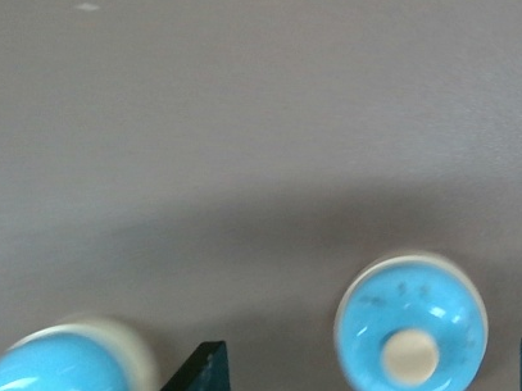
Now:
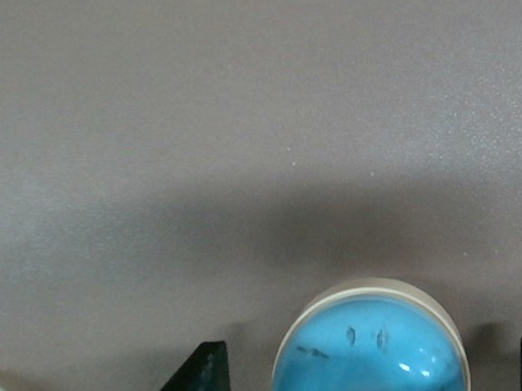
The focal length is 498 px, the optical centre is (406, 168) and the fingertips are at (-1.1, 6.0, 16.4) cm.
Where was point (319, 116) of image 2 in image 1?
[371, 126]
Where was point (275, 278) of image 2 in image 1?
[332, 253]
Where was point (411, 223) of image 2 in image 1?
[440, 209]
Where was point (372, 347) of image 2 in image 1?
[416, 297]
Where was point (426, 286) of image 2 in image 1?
[453, 256]
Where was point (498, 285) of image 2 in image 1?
[508, 256]
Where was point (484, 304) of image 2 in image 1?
[497, 270]
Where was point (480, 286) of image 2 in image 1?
[494, 257]
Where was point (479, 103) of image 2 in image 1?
[494, 116]
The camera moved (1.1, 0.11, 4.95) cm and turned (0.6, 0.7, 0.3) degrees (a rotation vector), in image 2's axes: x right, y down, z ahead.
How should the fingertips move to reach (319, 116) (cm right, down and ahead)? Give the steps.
In image 1: (371, 126)
Lens distortion: small
Corrected for the turn = (371, 126) rotated by (-0.6, -0.7, -0.3) degrees = (365, 131)
Disparity in x = 365 − 319 = 46 px
Pixels from centre = 365 − 406 = -41 px
Depth = (focal length × move right − pixels from centre × move ahead) ÷ disparity = (498 × 1.1 − (-41) × 4.95) ÷ 46 = (547.8 − (-202.95)) ÷ 46 = 750.75 ÷ 46 = 16.3 cm
Right of the camera = (x − centre x) × depth ÷ focal length = (319 − 406) × 16.3 ÷ 498 = -2.8 cm
Down from the camera = (y − centre y) × depth ÷ focal length = (116 − 168) × 16.3 ÷ 498 = -1.7 cm
From the fingertips = (right, down, depth) − fingertips = (-2.8, -1.7, 16.3) − (-1.1, 6.0, 16.4) = (-1.7, -7.7, -0.1) cm
Would the fingertips close on that exact spot? no
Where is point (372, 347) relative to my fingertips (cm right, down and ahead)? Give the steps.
In image 1: (416, 297)
Lens distortion: small
Corrected for the turn = (416, 297) rotated by (-0.6, -0.7, -0.3) degrees = (411, 303)
Disparity in y = 303 − 347 = -44 px
Pixels from centre = 303 − 168 = 135 px
Depth = (focal length × move down − pixels from centre × move ahead) ÷ disparity = (498 × 0.11 − 135 × 4.95) ÷ (-44) = (54.78 − 668.25) ÷ (-44) = -613.47 ÷ (-44) = 13.9 cm
Right of the camera = (x − centre x) × depth ÷ focal length = (372 − 406) × 13.9 ÷ 498 = -0.9 cm
Down from the camera = (y − centre y) × depth ÷ focal length = (347 − 168) × 13.9 ÷ 498 = 5.0 cm
From the fingertips = (right, down, depth) − fingertips = (-0.9, 5.0, 13.9) − (-1.1, 6.0, 16.4) = (0.2, -1.0, -2.5) cm
Would the fingertips close on that exact spot? maybe
